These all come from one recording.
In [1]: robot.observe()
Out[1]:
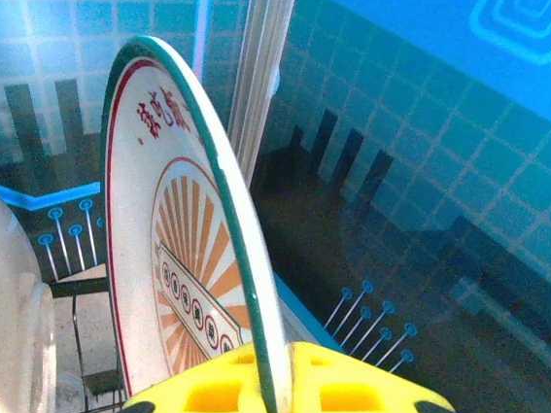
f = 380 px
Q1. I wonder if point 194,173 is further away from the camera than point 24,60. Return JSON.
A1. {"estimate": false}

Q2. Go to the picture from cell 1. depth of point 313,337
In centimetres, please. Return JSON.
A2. {"estimate_cm": 59.4}

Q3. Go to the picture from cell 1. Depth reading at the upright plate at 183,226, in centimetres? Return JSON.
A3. {"estimate_cm": 15.8}

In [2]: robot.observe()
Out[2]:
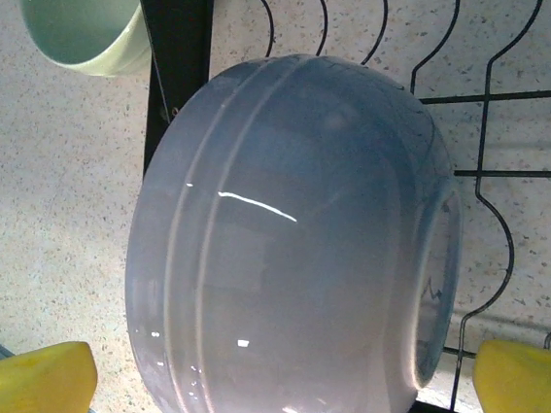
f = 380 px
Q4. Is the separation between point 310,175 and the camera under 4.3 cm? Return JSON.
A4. {"estimate": false}

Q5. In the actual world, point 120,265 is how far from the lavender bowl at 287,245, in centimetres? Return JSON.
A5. {"estimate_cm": 30.3}

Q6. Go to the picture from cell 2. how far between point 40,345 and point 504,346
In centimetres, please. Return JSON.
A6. {"estimate_cm": 46.8}

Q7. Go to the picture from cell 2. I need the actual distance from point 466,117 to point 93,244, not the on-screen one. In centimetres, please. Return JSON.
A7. {"estimate_cm": 33.3}

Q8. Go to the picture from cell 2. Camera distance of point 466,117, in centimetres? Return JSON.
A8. {"estimate_cm": 21.0}

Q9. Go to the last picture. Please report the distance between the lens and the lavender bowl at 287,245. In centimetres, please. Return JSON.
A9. {"estimate_cm": 8.6}

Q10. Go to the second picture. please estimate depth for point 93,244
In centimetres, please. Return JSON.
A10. {"estimate_cm": 36.6}

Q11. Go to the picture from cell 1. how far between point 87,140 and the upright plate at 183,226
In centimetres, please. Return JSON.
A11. {"estimate_cm": 34.2}

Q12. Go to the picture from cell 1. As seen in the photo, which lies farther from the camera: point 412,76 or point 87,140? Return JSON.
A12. {"estimate": "point 87,140"}

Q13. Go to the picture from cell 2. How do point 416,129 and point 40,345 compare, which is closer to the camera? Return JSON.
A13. {"estimate": "point 416,129"}

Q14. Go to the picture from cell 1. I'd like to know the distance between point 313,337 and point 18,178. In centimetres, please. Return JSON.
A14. {"estimate_cm": 45.3}

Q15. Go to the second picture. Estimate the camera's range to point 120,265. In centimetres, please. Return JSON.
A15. {"estimate_cm": 34.8}

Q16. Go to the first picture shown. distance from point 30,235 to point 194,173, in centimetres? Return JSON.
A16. {"estimate_cm": 42.8}

